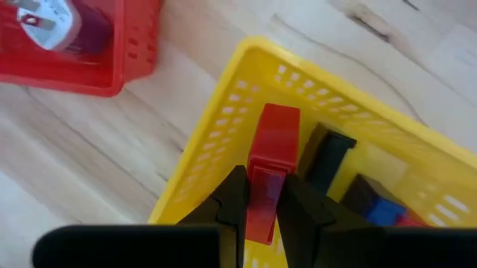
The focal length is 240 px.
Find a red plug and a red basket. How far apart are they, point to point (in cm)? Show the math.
Red plug: pixel (273, 151), depth ≈ 8.6 cm
Red basket: pixel (131, 58), depth ≈ 12.4 cm
Gap in the image plane ≈ 8.2 cm
Depth gap = 12.4 - 8.6 = 3.8 cm
Distance = √(gap in the image plane² + depth gap²) = √(8.2² + 3.8²) = 9.0 cm
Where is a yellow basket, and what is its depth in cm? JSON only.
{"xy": [425, 168], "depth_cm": 14.4}
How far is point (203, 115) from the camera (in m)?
0.107
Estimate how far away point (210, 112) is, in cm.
10.6
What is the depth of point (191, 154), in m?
0.112
